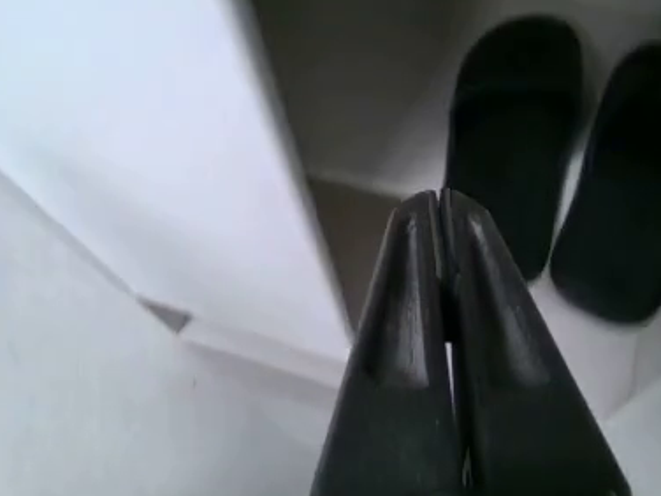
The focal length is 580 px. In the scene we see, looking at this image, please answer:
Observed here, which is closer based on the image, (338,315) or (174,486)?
(338,315)

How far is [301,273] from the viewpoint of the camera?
0.45 m

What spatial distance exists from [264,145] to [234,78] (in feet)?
0.16

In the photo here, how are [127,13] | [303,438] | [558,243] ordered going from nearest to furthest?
[127,13]
[558,243]
[303,438]

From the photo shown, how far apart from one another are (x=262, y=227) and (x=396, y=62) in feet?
0.64

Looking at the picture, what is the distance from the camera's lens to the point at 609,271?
0.36m

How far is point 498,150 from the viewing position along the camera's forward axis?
40.7cm

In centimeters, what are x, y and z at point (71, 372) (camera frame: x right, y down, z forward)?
(-36.1, 17.4, 85.9)

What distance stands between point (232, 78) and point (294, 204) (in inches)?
4.11

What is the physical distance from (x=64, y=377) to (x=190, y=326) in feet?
0.64

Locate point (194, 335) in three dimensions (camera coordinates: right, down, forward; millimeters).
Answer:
(-186, 120, 828)

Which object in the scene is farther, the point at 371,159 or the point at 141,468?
the point at 141,468

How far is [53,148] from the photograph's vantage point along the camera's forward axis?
40.6cm

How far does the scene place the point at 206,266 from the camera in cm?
51.7

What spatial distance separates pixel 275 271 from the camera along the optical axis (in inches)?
18.41

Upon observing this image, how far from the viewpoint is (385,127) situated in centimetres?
45.7

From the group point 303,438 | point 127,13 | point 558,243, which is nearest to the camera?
point 127,13

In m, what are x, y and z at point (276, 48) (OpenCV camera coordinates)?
(-0.046, -0.176, 0.514)

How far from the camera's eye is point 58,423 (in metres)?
0.83

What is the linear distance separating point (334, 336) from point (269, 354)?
0.24 metres

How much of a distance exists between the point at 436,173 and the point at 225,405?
0.51 m

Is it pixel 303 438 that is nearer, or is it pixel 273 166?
pixel 273 166

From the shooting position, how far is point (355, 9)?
1.688ft
